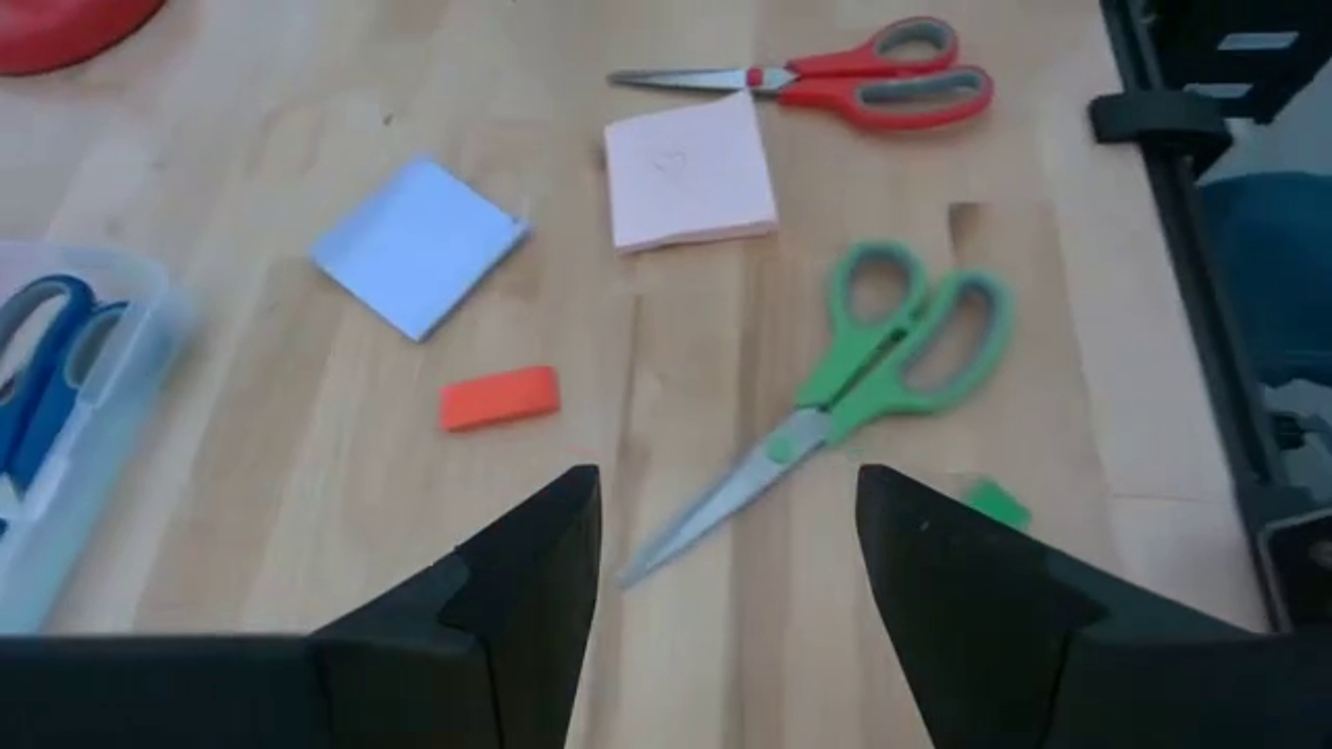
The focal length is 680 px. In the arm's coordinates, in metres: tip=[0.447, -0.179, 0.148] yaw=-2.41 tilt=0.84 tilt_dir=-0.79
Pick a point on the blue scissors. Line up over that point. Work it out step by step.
Blue scissors: pixel (38, 392)
Going straight down, the gripper lands at: (725, 628)
Error right in the image ≈ -0.290 m
Error up in the image ≈ 0.094 m
Image right, in the arm's axes = (cos(yaw), sin(yaw)) = (cos(-2.41), sin(-2.41)) = (-0.744, -0.668)
Image up, in the arm's axes = (-sin(yaw), cos(yaw)) = (0.668, -0.744)
Move = error right × image right + error up × image up = -0.290 × (-0.744, -0.668) + 0.094 × (0.668, -0.744) = (0.279, 0.124) m
Target = tip + move = (0.447, -0.179) + (0.279, 0.124) = (0.726, -0.055) m
Length of the move = √(0.279² + 0.124²) = 0.305 m
Lined up before the move (within 0.02 m)? 0.305 ≥ 0.02, so no
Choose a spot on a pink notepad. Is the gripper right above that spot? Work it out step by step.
Pink notepad: pixel (687, 165)
Going straight down, the gripper lands at: (725, 628)
Error right in the image ≈ -0.010 m
Error up in the image ≈ 0.206 m
Image right, in the arm's axes = (cos(yaw), sin(yaw)) = (cos(-2.41), sin(-2.41)) = (-0.744, -0.668)
Image up, in the arm's axes = (-sin(yaw), cos(yaw)) = (0.668, -0.744)
Move = error right × image right + error up × image up = -0.010 × (-0.744, -0.668) + 0.206 × (0.668, -0.744) = (0.145, -0.147) m
Target = tip + move = (0.447, -0.179) + (0.145, -0.147) = (0.592, -0.326) m
Length of the move = √(0.145² + (-0.147)²) = 0.206 m
Lined up (within 0.02 m)? 0.206 ≥ 0.02, so no
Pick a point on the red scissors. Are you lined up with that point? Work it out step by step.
Red scissors: pixel (895, 92)
Going straight down, the gripper lands at: (725, 628)
Error right in the image ≈ 0.093 m
Error up in the image ≈ 0.249 m
Image right, in the arm's axes = (cos(yaw), sin(yaw)) = (cos(-2.41), sin(-2.41)) = (-0.744, -0.668)
Image up, in the arm's axes = (-sin(yaw), cos(yaw)) = (0.668, -0.744)
Move = error right × image right + error up × image up = 0.093 × (-0.744, -0.668) + 0.249 × (0.668, -0.744) = (0.097, -0.247) m
Target = tip + move = (0.447, -0.179) + (0.097, -0.247) = (0.544, -0.426) m
Length of the move = √(0.097² + (-0.247)²) = 0.265 m
Lined up (within 0.02 m)? 0.265 ≥ 0.02, so no
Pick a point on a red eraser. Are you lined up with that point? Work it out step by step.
Red eraser: pixel (506, 396)
Going straight down, the gripper lands at: (725, 628)
Error right in the image ≈ -0.088 m
Error up in the image ≈ 0.092 m
Image right, in the arm's axes = (cos(yaw), sin(yaw)) = (cos(-2.41), sin(-2.41)) = (-0.744, -0.668)
Image up, in the arm's axes = (-sin(yaw), cos(yaw)) = (0.668, -0.744)
Move = error right × image right + error up × image up = -0.088 × (-0.744, -0.668) + 0.092 × (0.668, -0.744) = (0.127, -0.010) m
Target = tip + move = (0.447, -0.179) + (0.127, -0.010) = (0.574, -0.189) m
Length of the move = √(0.127² + (-0.010)²) = 0.127 m
Lined up (within 0.02 m)? 0.127 ≥ 0.02, so no
